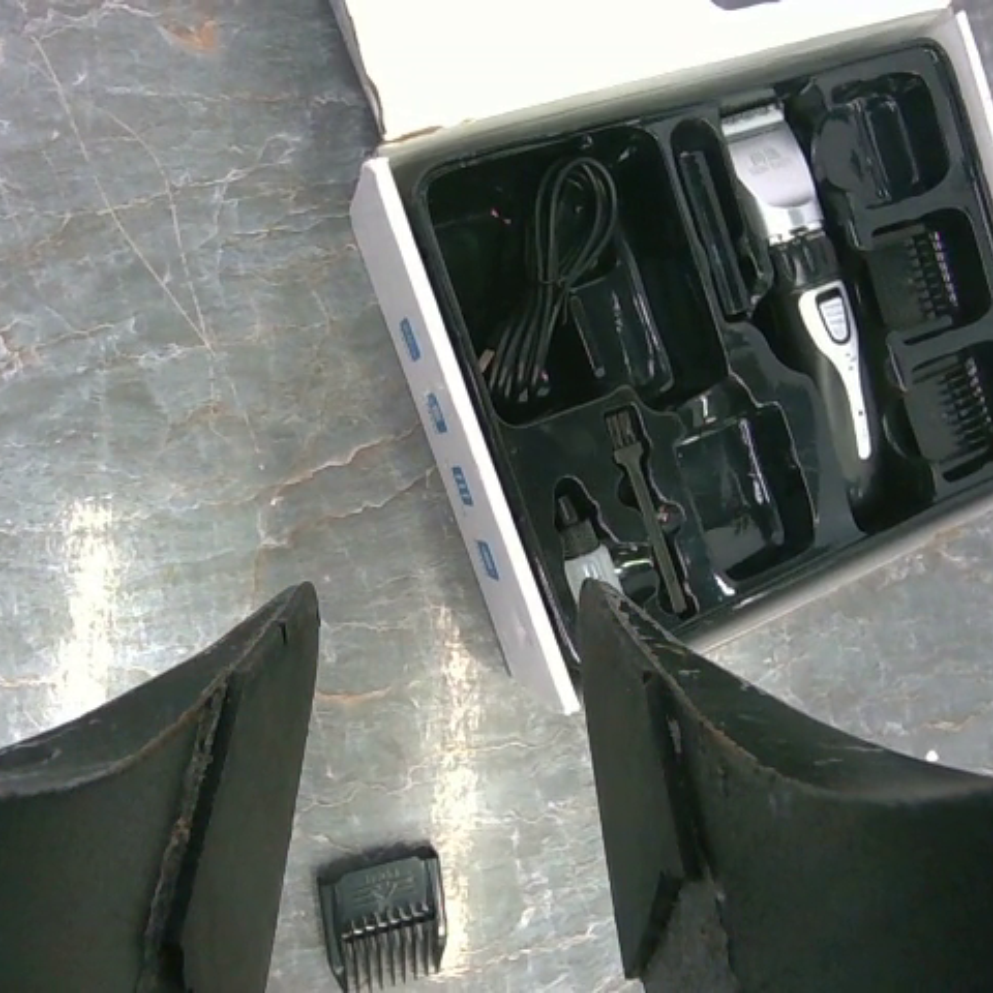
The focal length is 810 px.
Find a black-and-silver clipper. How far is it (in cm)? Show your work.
Pixel: (778, 191)
Opposite edges: (752, 111), (869, 488)
Size in the image = √((869 − 752)² + (488 − 111)²) = 395 px
True size ≈ 16.8 cm
Distance from the camera = focal length × true size / size in the image = 810 × 16.8 / 395 = 34.5 cm
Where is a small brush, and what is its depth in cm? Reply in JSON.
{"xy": [621, 425], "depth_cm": 30.5}
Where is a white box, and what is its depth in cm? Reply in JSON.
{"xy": [466, 71], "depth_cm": 27.8}
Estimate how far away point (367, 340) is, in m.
0.331
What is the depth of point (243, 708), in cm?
9.5
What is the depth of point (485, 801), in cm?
34.4
